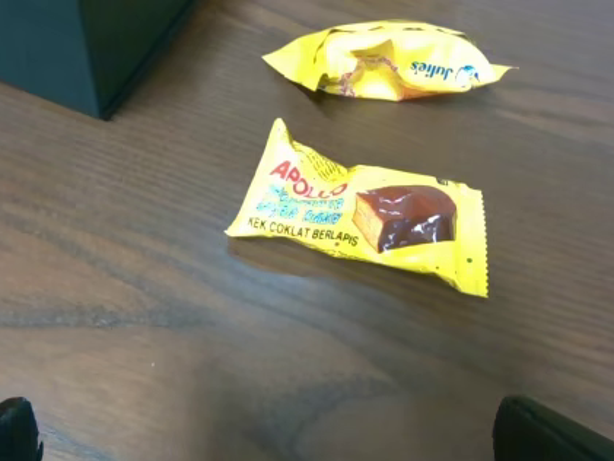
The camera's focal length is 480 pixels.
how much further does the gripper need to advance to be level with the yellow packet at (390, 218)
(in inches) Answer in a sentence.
Measured along the approach axis, the fingertips are short of the yellow packet at (390, 218) by 4.4 in.

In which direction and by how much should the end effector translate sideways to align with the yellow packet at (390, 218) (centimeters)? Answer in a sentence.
Relative to the jaws, the side-to-side position of the yellow packet at (390, 218) is 5.4 cm to the right.

